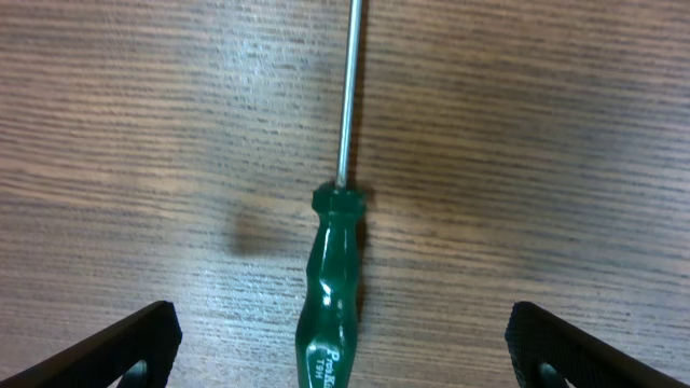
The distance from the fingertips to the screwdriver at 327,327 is 1.0 cm.
